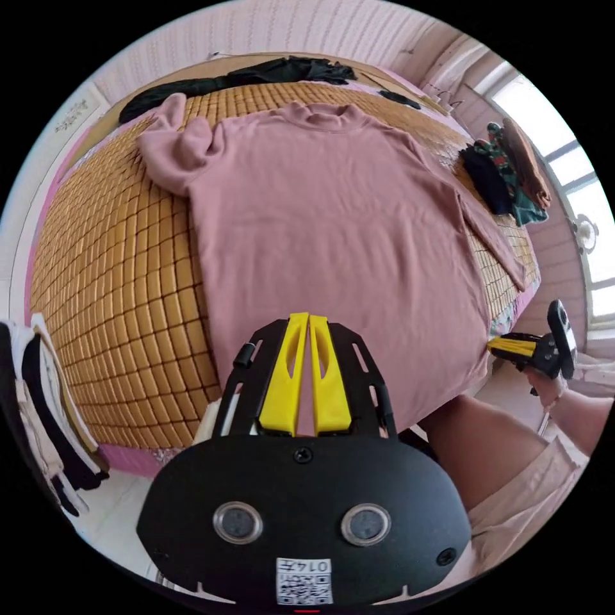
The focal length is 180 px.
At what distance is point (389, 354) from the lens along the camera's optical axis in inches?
9.68

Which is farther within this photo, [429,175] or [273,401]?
[429,175]

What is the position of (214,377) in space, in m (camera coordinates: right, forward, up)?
(-0.123, 0.203, -0.081)

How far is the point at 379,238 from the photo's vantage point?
0.821ft

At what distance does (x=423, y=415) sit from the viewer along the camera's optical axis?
0.884ft

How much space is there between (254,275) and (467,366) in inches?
17.30

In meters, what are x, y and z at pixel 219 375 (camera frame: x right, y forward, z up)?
(-0.113, 0.200, -0.078)

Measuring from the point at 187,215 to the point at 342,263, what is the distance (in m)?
0.243

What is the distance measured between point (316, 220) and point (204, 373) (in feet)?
0.835

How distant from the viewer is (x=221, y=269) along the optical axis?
0.672ft

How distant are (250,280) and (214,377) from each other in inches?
5.13

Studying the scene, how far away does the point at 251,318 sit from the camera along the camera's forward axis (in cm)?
21.1

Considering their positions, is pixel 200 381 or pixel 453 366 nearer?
pixel 200 381

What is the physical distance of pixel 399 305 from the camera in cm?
25.2

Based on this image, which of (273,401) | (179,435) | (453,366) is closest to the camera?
(273,401)

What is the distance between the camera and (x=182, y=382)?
0.638 ft

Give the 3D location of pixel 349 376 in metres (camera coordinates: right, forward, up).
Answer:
(0.018, 0.078, -0.029)

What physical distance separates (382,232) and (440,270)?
131mm

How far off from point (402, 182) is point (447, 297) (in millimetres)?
235

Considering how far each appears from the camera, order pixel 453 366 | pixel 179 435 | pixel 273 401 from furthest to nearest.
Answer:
pixel 453 366, pixel 179 435, pixel 273 401

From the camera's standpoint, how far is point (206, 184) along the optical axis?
20.1 centimetres

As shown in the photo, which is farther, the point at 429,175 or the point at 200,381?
the point at 429,175

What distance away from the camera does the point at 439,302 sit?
0.266 metres
